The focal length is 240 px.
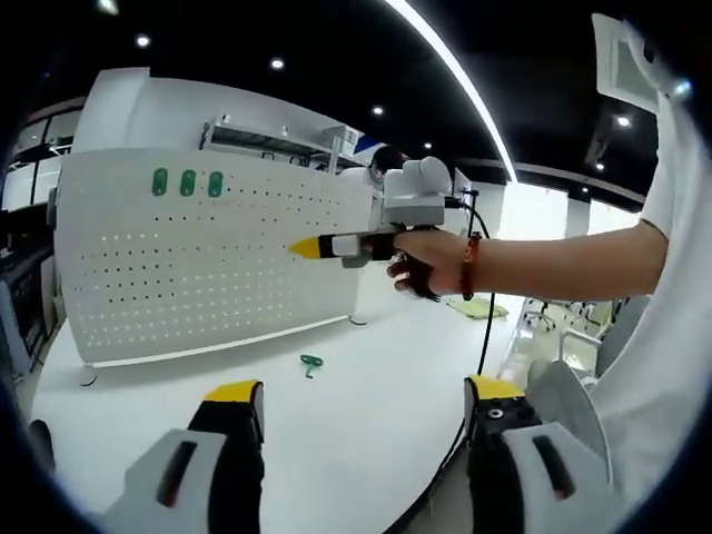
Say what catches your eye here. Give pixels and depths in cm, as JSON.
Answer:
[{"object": "bench", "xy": [367, 445], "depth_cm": 25.1}, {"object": "green hook", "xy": [310, 364], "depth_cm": 41.7}, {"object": "pegboard", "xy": [200, 261], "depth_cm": 33.9}]

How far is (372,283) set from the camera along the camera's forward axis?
41.15 inches

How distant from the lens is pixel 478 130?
3.232 m

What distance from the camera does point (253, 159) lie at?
0.357m

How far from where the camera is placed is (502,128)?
286.1 cm

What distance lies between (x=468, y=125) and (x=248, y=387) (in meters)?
4.447

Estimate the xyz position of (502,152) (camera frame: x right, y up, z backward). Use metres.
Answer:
(2.424, 2.036, -3.106)

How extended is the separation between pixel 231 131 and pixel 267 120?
34.18 inches

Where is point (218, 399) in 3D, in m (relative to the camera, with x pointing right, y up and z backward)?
(-0.063, -0.057, -0.079)

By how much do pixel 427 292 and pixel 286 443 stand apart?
0.865 feet

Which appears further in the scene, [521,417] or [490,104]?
[490,104]

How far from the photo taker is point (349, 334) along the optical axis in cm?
56.6

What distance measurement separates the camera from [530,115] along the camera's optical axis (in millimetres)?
2171

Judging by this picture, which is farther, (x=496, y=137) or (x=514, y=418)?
(x=496, y=137)

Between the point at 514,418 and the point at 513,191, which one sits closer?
the point at 514,418

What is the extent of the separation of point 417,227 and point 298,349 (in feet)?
1.185

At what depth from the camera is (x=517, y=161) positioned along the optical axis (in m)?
3.763

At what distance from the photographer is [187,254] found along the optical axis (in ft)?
1.041
